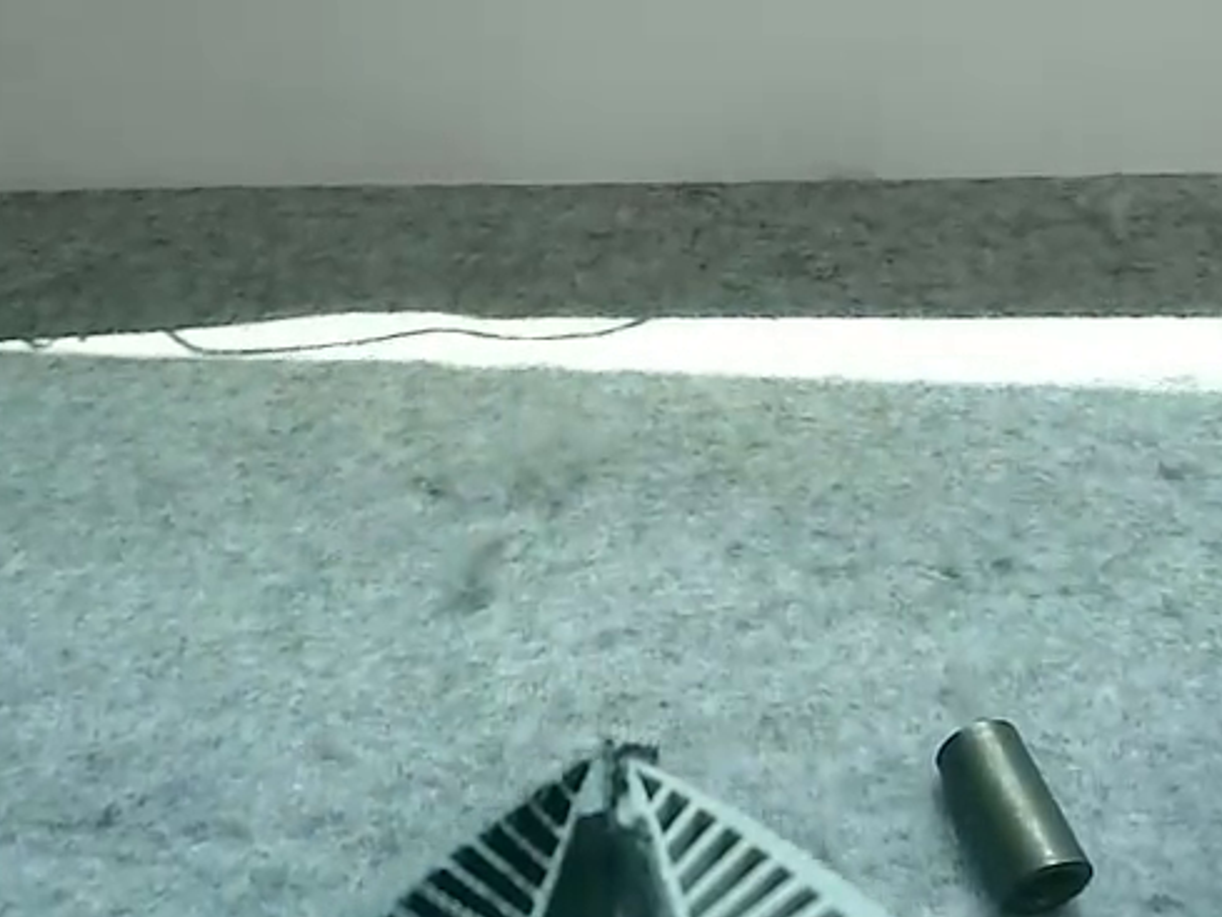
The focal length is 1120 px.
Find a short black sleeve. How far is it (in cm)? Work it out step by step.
Position in the image: (1013, 815)
Opposite edges: (956, 730), (1054, 907)
Apparent size = sqrt((1054 - 956)^2 + (907 - 730)^2) = 202 px
Physical size: about 3.8 cm
Depth = focal length * physical size / apparent size = 1120 * 3.8 / 202 = 21.1 cm
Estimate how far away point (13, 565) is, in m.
0.299
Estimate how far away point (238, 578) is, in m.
0.291
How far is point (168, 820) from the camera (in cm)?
24.0
